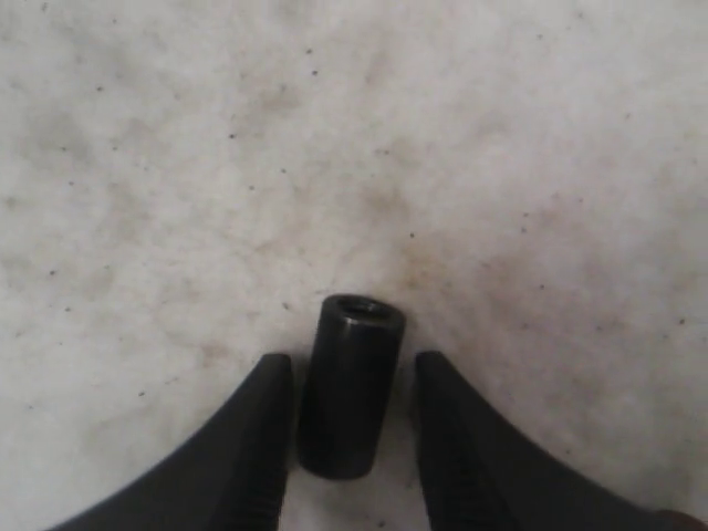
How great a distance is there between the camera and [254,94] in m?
0.113

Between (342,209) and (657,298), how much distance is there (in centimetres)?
6.9

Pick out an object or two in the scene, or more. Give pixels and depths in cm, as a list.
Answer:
- short black sleeve (349, 381): 10.7 cm

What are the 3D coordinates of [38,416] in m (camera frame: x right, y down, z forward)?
(-0.074, 0.041, 0.128)

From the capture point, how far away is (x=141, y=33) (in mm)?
113

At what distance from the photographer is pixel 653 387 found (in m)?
0.119

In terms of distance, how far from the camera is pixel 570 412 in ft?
0.397

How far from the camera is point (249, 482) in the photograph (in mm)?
73

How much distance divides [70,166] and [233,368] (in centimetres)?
5.6

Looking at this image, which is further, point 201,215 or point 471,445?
point 201,215

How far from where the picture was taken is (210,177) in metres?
0.117

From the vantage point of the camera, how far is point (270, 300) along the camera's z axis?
0.396 feet

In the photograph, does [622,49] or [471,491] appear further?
[622,49]

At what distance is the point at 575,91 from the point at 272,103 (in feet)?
0.201

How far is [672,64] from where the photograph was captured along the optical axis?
0.108 meters

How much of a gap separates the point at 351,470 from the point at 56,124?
9.5cm

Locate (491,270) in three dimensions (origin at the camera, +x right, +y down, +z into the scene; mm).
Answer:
(29, 6, 117)
